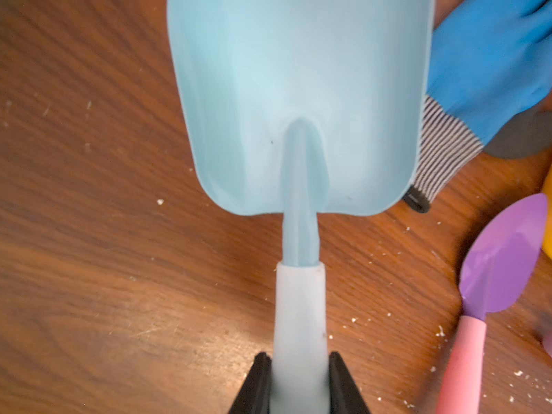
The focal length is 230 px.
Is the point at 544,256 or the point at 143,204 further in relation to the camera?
the point at 544,256

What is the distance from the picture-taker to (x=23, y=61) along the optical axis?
0.138 m

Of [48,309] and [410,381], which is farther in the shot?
[410,381]

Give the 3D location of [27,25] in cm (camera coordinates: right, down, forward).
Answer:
(-12.6, -8.7, 13.8)

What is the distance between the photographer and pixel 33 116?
13.7cm

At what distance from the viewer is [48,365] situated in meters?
0.132

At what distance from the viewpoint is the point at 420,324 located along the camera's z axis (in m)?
0.174

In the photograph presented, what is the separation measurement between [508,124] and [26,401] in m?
0.356

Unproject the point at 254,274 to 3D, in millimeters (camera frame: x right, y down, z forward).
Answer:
(-14, 42, 153)

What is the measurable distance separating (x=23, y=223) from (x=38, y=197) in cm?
1.4

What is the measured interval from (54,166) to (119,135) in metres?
0.035

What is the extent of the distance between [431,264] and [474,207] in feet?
0.205

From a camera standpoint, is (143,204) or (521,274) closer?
(143,204)

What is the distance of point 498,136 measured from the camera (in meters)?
0.171

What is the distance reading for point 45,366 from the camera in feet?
0.434

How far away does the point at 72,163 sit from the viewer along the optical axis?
0.456 ft

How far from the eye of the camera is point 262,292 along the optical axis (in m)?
0.153
